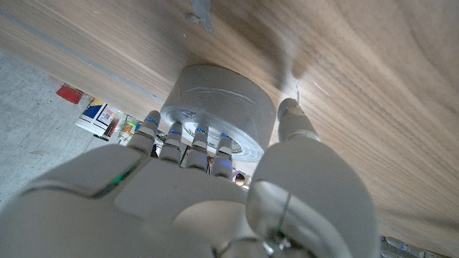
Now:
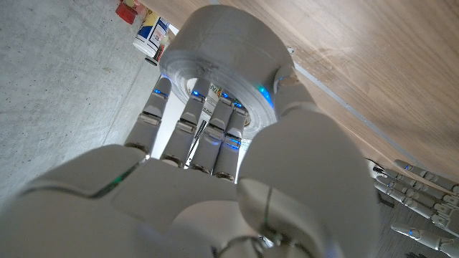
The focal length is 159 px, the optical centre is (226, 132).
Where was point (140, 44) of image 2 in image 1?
[85, 125]
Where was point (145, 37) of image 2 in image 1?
[92, 117]
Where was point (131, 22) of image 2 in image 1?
[76, 102]
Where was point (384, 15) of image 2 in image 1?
[335, 130]
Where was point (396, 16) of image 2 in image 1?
[349, 132]
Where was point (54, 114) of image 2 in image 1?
out of view
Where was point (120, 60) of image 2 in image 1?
[61, 138]
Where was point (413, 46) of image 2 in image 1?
[369, 153]
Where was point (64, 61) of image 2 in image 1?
out of view
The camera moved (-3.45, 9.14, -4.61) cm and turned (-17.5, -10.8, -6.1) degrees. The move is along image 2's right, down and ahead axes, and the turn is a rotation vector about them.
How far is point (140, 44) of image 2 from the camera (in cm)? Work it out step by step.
In image 1: (85, 125)
Lens distortion: small, but non-square pixels can throw off triangulation
Depth ≈ 77.8 cm
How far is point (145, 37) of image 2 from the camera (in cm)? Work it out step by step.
In image 1: (92, 117)
Lens distortion: small, but non-square pixels can throw off triangulation
Depth ≈ 76.5 cm
